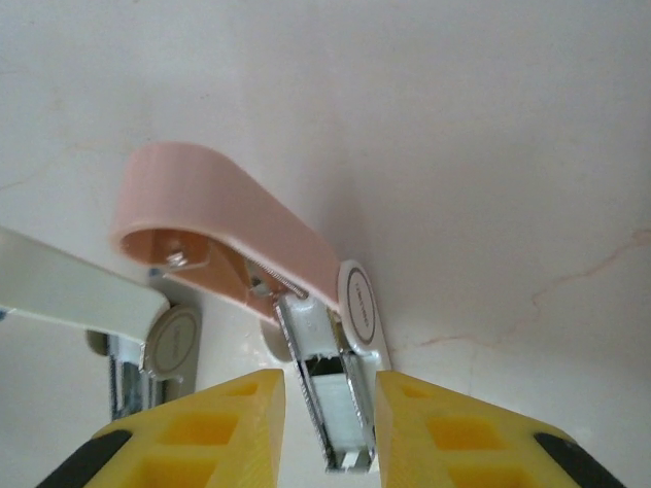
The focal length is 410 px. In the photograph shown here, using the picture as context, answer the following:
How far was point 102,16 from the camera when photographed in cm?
14.2

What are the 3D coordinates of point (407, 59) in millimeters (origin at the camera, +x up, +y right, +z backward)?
(51, 22, -110)

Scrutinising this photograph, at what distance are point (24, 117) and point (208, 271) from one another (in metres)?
0.137

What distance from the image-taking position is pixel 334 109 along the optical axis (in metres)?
0.119

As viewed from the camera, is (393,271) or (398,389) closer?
(398,389)

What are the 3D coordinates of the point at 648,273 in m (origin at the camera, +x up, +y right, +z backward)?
(-0.007, 0.079, -0.099)

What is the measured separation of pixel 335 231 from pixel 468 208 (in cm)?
3.9

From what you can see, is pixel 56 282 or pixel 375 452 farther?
pixel 375 452

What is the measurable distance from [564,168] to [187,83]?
4.60 inches

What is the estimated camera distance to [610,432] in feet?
0.351

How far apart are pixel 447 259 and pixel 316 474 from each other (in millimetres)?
89

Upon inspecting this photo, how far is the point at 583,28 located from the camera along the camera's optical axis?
0.315ft

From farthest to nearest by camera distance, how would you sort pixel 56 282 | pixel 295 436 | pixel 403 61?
pixel 295 436, pixel 403 61, pixel 56 282

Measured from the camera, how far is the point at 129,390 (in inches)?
5.51

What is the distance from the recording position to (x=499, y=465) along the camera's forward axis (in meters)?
0.057

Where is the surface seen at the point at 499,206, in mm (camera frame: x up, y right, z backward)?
(10, 46, -108)

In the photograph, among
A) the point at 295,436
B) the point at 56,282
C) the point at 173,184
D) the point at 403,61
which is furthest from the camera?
the point at 295,436

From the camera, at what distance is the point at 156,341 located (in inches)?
4.94

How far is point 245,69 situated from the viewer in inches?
5.00

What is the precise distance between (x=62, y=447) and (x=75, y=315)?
133 mm

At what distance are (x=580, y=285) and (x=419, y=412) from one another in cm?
6.3

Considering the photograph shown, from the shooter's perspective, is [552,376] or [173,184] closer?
[173,184]

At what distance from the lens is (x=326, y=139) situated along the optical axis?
0.121 m
